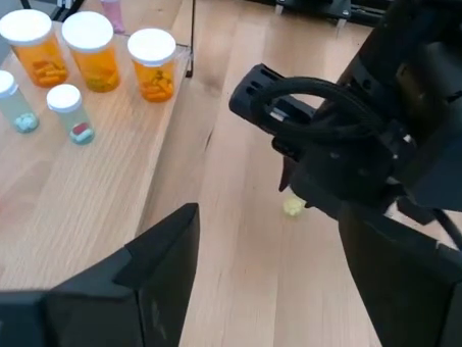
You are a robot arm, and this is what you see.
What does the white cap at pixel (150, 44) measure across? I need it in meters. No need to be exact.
Roughly 0.05 m.
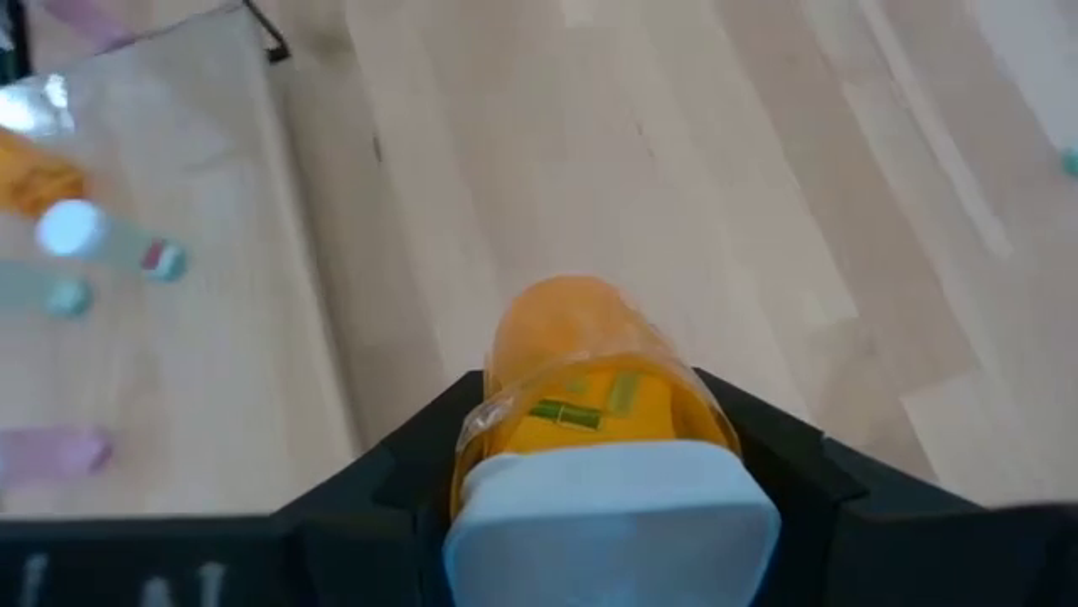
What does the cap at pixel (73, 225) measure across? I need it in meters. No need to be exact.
Roughly 0.03 m.
